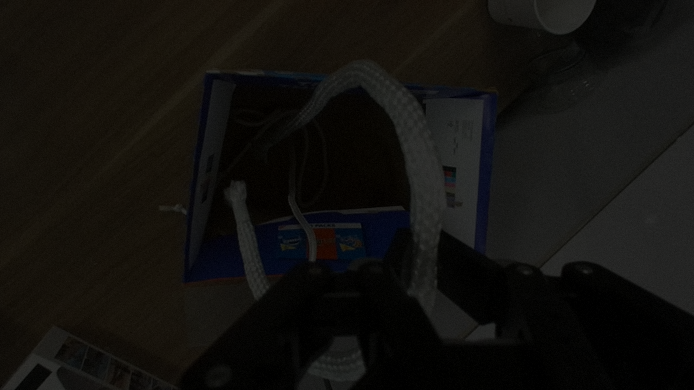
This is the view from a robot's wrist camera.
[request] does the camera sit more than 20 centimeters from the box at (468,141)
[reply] yes
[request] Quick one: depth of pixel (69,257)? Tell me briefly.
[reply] About 49.5 centimeters from the camera.
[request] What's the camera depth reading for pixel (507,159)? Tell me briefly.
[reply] The depth is 56.2 centimeters.
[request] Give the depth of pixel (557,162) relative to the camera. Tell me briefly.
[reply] Approximately 49.1 centimeters.
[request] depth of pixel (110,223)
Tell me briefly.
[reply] Its depth is about 49.8 centimeters.
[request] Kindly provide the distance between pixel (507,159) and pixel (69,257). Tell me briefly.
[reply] Around 58.9 centimeters, point to point.
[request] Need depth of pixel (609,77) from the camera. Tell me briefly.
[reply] Its depth is about 55.0 centimeters.
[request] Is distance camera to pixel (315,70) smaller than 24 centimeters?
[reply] no
